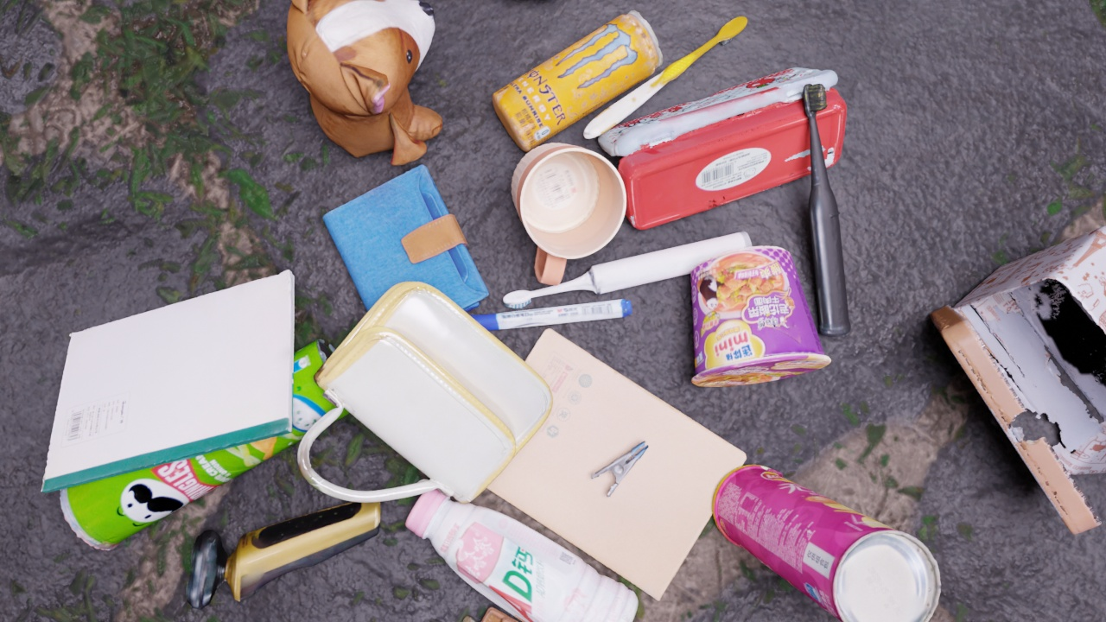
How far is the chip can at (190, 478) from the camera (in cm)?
65.8
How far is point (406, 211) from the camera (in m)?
0.671
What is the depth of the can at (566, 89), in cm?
69.4
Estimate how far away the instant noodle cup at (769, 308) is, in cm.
65.5
